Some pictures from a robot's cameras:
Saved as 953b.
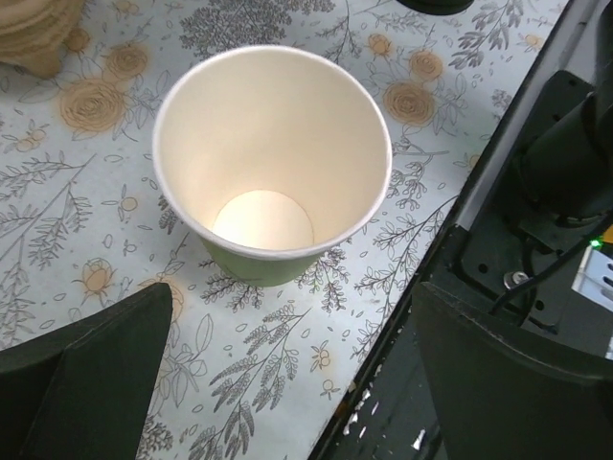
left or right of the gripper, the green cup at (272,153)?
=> Left.
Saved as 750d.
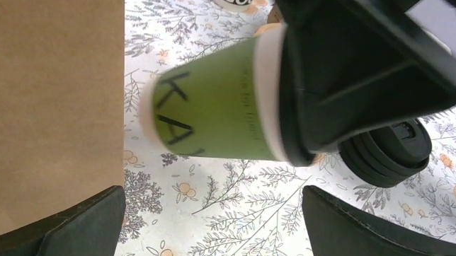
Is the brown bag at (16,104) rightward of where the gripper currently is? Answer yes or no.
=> No.
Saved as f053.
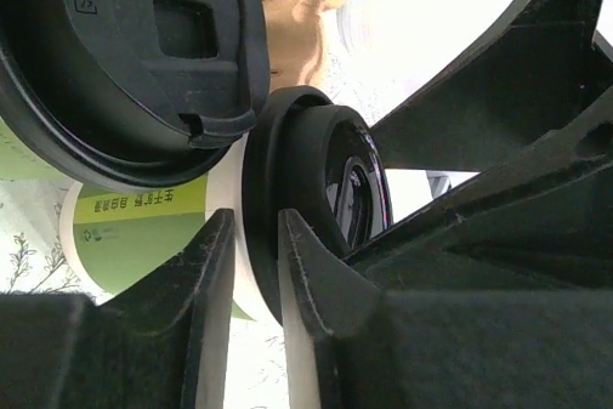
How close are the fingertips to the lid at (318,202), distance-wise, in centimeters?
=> 2 centimetres.
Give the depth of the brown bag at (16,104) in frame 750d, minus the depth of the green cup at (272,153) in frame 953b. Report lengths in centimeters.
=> -12 centimetres.
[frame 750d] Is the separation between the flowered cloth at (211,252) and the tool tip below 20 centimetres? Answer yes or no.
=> Yes.
